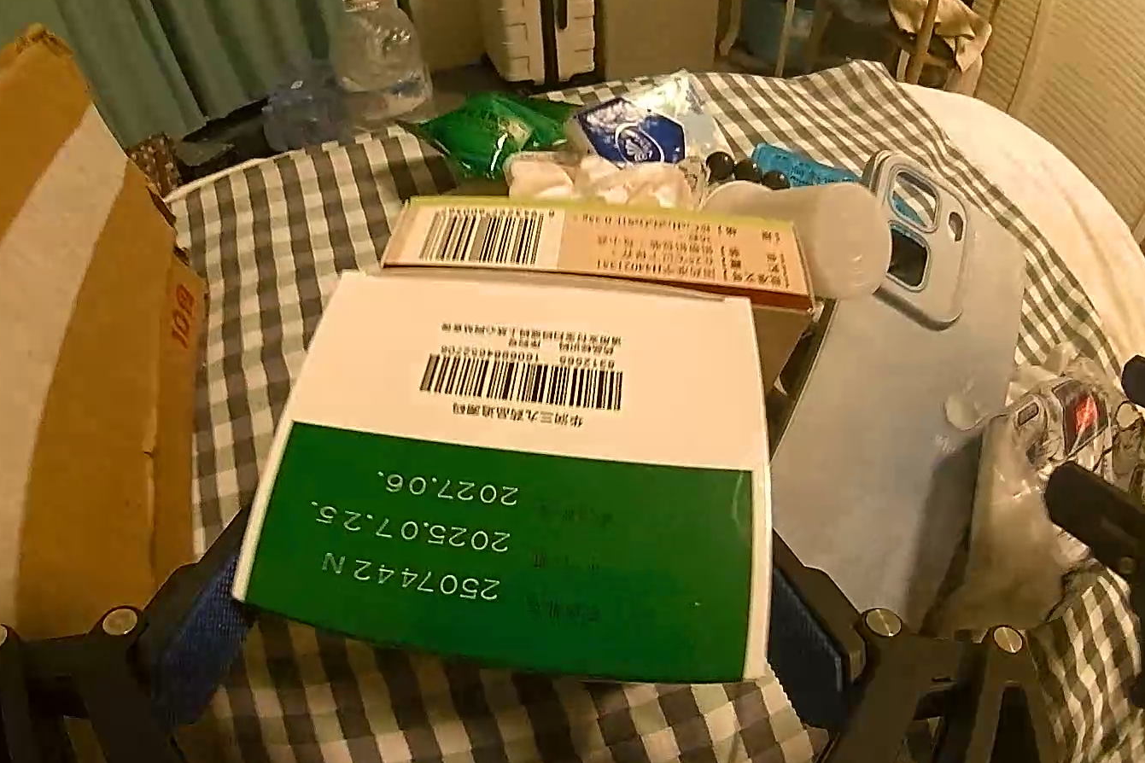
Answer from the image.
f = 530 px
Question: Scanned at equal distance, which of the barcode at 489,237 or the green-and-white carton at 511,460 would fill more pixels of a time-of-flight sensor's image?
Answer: the green-and-white carton

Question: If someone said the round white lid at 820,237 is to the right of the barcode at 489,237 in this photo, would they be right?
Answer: yes

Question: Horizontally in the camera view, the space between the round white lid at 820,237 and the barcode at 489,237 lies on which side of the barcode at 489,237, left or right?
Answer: right

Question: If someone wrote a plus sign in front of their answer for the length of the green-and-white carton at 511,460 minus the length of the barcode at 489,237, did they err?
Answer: no

